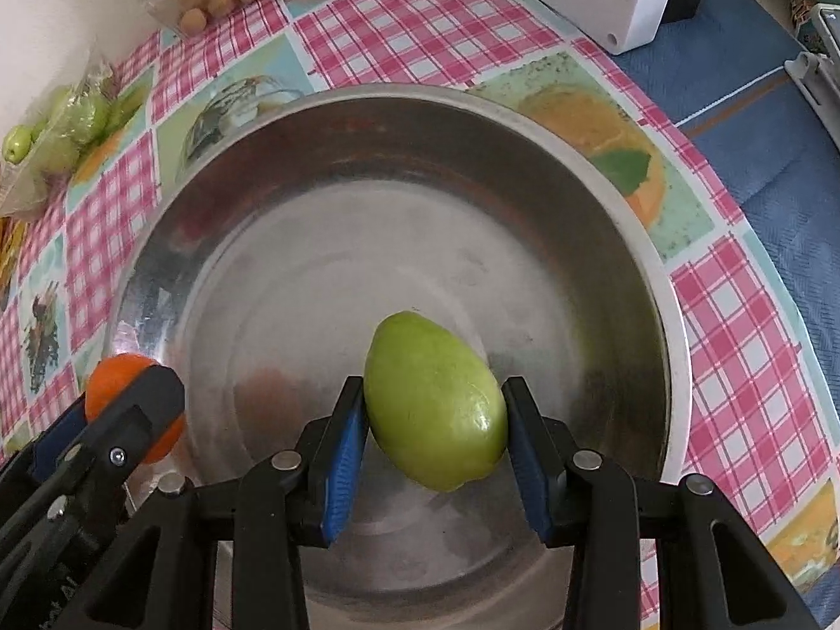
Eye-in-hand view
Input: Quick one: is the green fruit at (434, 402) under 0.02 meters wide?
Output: no
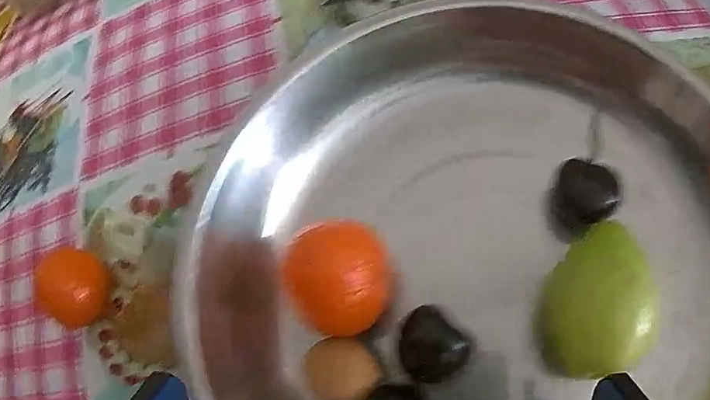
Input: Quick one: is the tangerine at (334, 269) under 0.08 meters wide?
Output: yes
